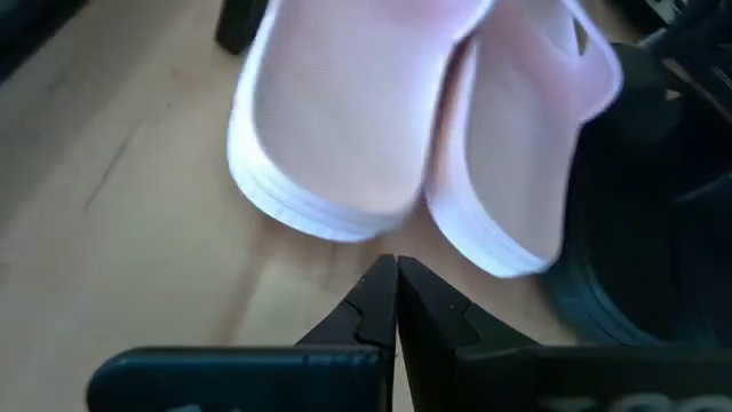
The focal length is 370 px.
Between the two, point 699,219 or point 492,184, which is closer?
point 492,184

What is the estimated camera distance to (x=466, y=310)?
0.070m

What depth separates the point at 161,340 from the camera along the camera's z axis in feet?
0.369

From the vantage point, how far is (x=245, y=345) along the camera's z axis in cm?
12.5

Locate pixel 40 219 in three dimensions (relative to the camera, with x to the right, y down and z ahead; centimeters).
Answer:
(-9.7, 0.3, 10.8)

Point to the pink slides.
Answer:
(399, 126)

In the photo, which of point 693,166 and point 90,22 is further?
point 693,166

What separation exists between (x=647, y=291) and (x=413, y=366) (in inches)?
7.87

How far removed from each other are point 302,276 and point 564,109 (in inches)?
7.20

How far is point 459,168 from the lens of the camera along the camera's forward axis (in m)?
0.156

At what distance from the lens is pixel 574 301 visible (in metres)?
0.200

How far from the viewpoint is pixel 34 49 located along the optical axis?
0.395 ft

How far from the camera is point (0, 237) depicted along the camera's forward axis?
102 millimetres

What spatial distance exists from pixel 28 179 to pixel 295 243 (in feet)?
0.270

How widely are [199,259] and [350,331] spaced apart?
7.9 cm

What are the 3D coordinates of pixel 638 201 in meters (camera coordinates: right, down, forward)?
(0.179, -0.005, 0.243)

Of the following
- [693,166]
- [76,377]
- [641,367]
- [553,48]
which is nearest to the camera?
[641,367]

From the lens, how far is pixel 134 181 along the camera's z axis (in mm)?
123
